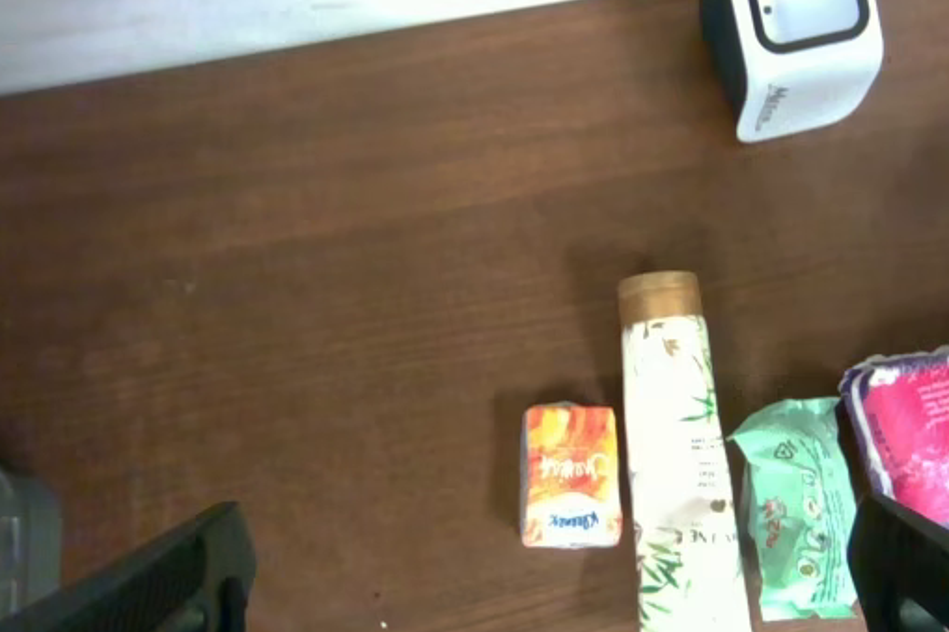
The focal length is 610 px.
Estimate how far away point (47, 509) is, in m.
0.34
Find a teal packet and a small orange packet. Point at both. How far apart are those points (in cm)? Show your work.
Teal packet: at (800, 502), depth ≈ 31.2 cm
Small orange packet: at (573, 515), depth ≈ 33.2 cm
Gap in the image plane ≈ 11.8 cm
Depth gap = 33.2 − 31.2 = 2.0 cm
Distance = √(gap in the image plane² + depth gap²) = √(11.8² + 2.0²) = 12.0 cm
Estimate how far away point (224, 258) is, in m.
0.40
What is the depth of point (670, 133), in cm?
42.2
